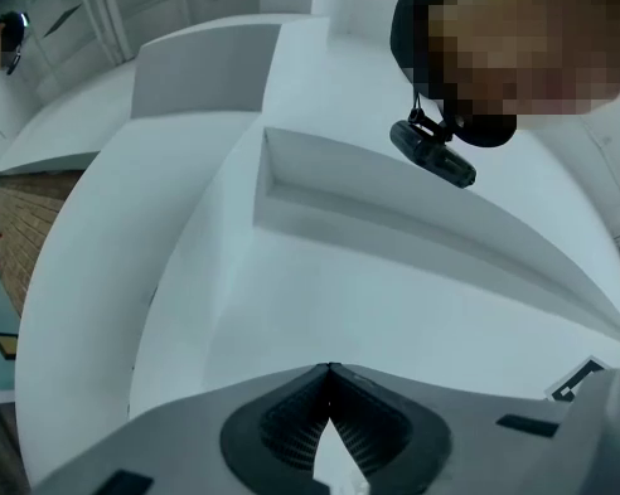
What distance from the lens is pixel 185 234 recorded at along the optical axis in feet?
0.733

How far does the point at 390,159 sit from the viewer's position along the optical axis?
13.60 inches

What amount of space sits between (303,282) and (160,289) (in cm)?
26.3

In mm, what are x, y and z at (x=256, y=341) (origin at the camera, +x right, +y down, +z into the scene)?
(-108, 182, 338)

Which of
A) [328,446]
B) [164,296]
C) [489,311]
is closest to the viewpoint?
[164,296]

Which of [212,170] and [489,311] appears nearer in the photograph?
[212,170]

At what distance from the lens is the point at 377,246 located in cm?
44.4

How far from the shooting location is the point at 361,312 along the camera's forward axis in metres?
0.375

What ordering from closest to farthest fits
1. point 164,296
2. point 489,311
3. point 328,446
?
1. point 164,296
2. point 328,446
3. point 489,311

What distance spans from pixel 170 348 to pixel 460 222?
65.5cm

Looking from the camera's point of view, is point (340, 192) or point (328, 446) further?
point (340, 192)

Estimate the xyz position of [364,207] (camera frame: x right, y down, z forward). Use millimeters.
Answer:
(142, -108, 486)

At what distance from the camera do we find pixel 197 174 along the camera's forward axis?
0.852 ft

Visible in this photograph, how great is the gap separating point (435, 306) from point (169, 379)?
545 millimetres

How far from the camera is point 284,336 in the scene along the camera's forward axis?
1.135ft

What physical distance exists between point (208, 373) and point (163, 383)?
13.3 cm

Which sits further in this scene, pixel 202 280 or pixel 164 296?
pixel 202 280

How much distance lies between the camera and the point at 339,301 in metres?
0.383

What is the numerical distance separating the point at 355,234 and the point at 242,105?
1.214 ft

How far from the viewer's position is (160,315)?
19.0cm

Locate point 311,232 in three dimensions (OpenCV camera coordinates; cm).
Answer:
(0.4, -3.6, 44.7)

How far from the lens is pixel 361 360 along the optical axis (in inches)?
13.06

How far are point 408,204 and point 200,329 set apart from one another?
522 millimetres
